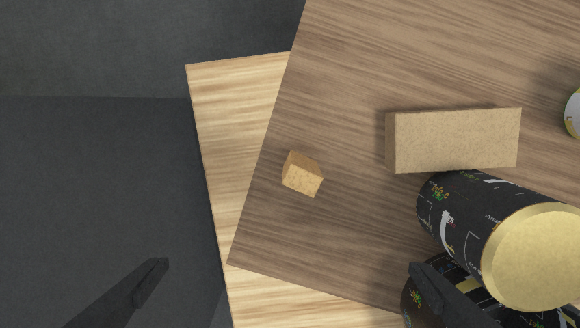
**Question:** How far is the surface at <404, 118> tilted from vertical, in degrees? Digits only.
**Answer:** 90

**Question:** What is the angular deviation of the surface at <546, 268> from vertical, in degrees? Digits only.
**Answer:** 90

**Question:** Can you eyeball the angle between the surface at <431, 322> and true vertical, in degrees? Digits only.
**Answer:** 1

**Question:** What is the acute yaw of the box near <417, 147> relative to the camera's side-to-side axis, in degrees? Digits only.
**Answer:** 3

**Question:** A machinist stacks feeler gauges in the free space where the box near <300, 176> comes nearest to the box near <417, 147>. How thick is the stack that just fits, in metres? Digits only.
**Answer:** 0.063

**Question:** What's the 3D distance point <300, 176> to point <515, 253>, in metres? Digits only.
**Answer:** 0.140

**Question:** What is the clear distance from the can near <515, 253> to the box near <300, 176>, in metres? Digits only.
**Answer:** 0.100

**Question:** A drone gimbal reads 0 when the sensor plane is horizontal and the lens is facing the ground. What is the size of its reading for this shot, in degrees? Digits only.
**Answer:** 12

